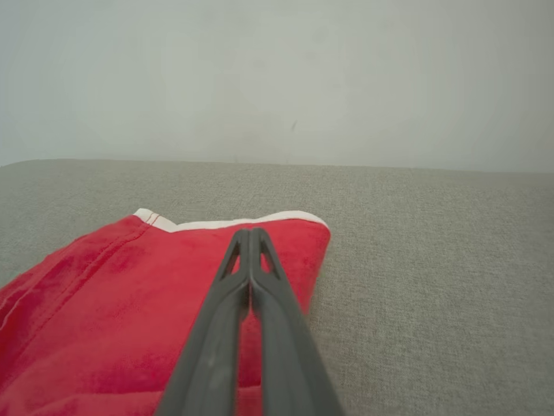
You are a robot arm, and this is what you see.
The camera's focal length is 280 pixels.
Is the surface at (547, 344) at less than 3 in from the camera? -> no
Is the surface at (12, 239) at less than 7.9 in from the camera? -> no
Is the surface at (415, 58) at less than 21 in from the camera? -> yes
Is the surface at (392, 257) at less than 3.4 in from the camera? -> no
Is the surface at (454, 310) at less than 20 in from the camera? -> yes
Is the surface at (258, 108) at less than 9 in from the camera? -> no
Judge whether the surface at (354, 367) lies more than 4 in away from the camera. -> yes
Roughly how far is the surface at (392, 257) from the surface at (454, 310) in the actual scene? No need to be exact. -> about 2 in
